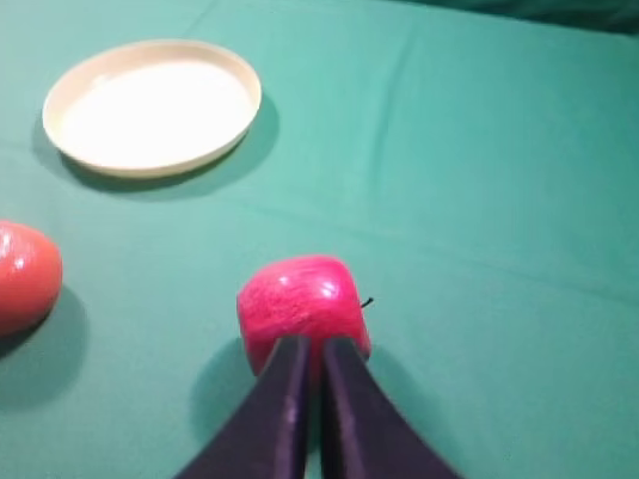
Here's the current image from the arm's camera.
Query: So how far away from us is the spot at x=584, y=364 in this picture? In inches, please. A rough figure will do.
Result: 13 in
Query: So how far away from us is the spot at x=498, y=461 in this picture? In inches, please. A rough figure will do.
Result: 11 in
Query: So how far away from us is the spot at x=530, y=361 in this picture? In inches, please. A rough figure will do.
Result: 13 in
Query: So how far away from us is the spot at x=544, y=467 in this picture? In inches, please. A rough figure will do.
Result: 11 in
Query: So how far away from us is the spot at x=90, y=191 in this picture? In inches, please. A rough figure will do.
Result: 16 in
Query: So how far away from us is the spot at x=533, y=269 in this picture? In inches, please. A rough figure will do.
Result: 15 in
